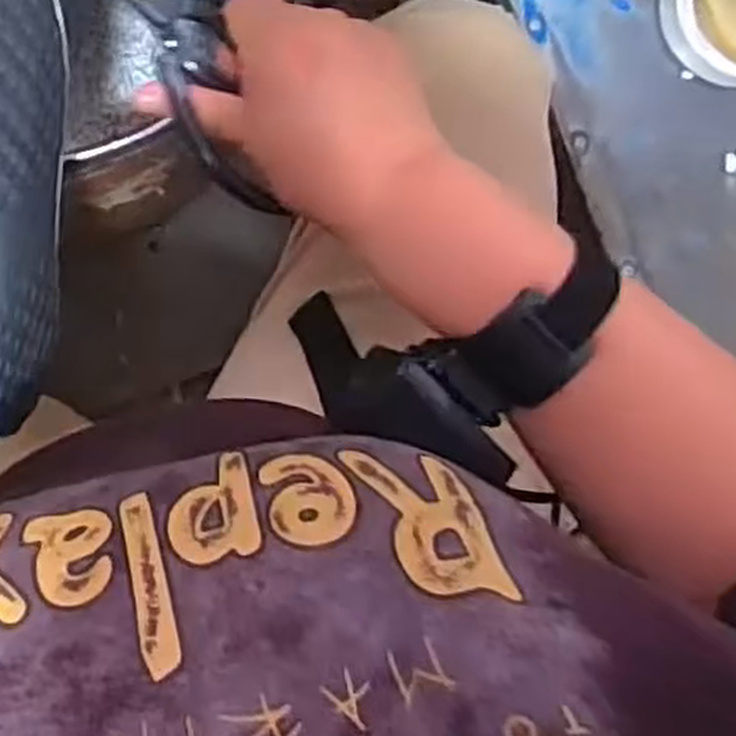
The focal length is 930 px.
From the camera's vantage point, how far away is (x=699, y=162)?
67.7 cm

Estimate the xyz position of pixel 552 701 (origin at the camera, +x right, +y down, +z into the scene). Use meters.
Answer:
(0.040, 0.076, 0.245)

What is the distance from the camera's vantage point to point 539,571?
0.29 meters

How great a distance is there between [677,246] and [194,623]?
0.50m

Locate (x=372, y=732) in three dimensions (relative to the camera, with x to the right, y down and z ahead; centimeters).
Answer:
(-0.2, 8.9, 25.2)

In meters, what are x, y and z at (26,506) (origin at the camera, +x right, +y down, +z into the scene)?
(-0.115, 0.046, 0.305)

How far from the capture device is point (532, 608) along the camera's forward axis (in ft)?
0.90

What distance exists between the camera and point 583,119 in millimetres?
640

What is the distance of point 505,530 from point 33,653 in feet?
0.46

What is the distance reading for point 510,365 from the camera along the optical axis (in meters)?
0.38

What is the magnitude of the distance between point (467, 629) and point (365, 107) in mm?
199

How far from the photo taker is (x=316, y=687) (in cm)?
26.0

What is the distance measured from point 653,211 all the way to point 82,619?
50.7 centimetres

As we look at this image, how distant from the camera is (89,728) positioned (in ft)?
0.82

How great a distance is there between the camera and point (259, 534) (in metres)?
0.29

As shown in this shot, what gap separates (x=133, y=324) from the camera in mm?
1191

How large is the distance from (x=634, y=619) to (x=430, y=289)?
145mm

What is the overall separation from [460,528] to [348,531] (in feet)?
0.11
